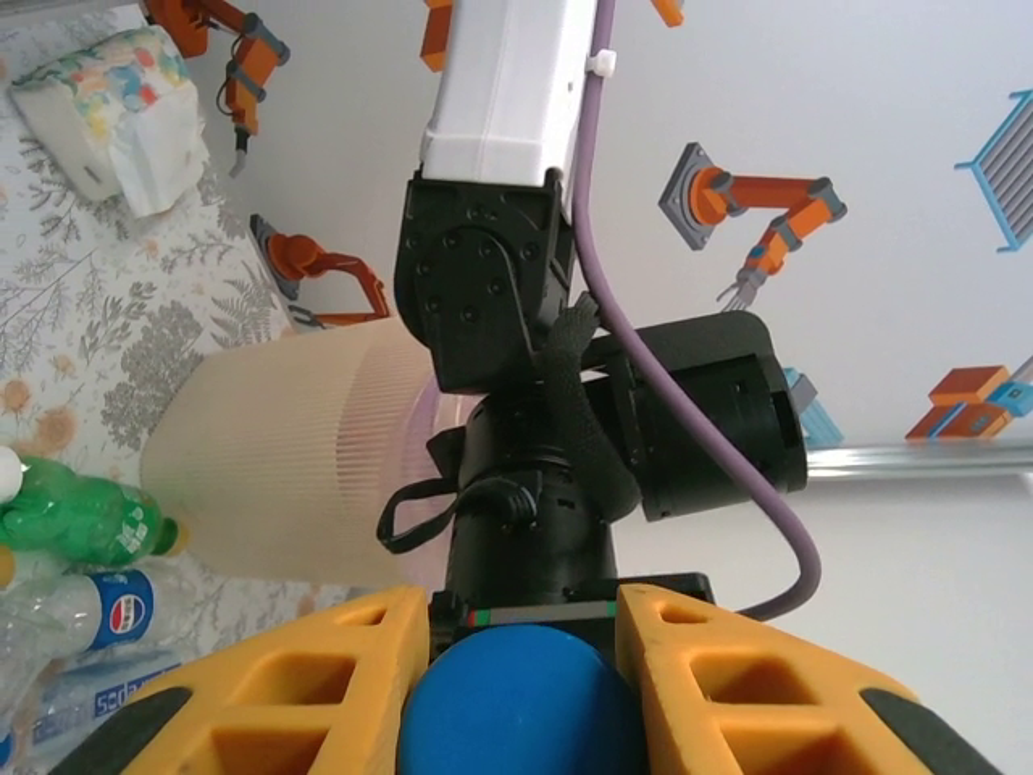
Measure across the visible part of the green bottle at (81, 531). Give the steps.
Actual size ≈ 6.0 cm
Opposite edges: (73, 561), (97, 478)
Size in pixels = √((97 − 73)² + (561 − 478)²) = 86 px
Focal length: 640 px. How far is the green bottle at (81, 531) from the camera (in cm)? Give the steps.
Distance = focal length × actual size ÷ size in pixels = 640 × 6.0 ÷ 86 = 44.7 cm
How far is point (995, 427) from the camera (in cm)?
83.6
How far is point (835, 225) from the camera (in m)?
0.70
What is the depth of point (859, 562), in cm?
85.3
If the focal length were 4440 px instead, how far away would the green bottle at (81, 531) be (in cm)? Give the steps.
Distance = focal length × actual size ÷ size in pixels = 4440 × 6.0 ÷ 86 = 309.8 cm
